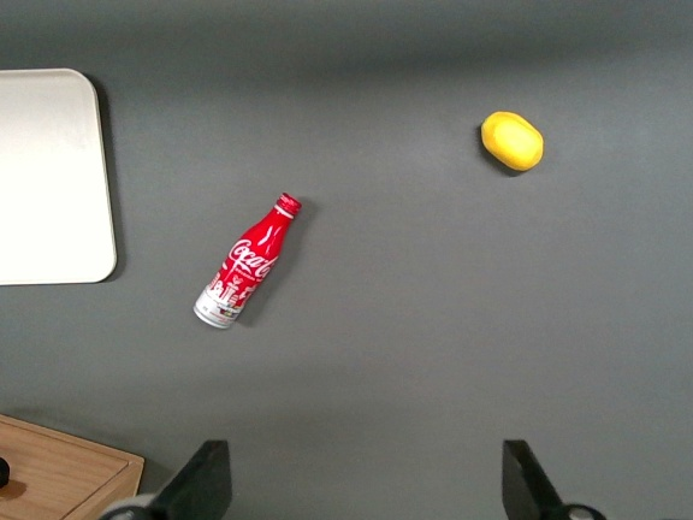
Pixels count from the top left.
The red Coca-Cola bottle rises 3.4cm from the work surface.
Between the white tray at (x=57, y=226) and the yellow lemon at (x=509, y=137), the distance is 58.6cm.
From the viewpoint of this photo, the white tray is 60.0cm away.
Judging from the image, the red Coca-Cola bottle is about 19.4cm long.
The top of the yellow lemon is 3.8cm above the work surface.
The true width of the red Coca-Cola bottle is 5.1cm.
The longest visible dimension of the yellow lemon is 8.1cm.
